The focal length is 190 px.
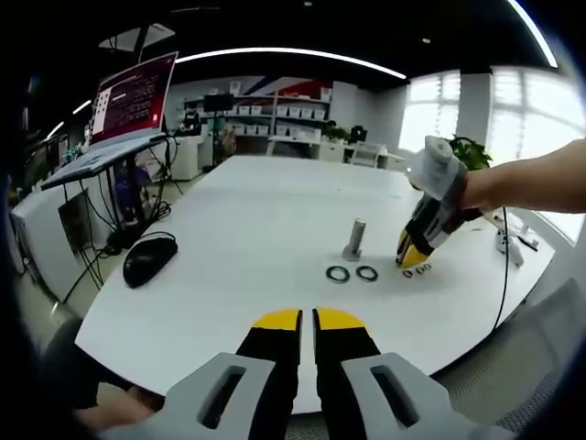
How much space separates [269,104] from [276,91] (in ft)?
1.511

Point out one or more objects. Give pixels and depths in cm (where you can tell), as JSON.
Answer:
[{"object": "black mouse", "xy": [148, 259], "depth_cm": 21.2}, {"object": "laptop", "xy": [129, 102]}]

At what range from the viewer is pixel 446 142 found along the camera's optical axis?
0.593ft

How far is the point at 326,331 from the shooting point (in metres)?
0.081

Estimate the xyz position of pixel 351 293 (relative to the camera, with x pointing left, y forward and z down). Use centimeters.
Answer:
(-6.3, 24.4, 9.5)

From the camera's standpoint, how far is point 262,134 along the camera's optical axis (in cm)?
468.9

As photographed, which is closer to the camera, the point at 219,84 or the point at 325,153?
the point at 325,153

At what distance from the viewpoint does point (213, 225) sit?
1.185 feet

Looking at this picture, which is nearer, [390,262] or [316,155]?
[390,262]

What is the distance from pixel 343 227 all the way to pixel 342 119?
530.5 centimetres

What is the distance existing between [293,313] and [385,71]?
15.854ft

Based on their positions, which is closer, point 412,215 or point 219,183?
point 412,215

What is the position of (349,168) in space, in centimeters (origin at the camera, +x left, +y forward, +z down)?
(-25.6, 105.7, -31.2)

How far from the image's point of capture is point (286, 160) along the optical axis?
1.048 m

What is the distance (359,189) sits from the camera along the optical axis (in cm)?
69.2

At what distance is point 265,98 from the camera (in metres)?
4.382

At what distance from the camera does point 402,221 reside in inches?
18.87

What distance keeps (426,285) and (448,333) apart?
0.323ft
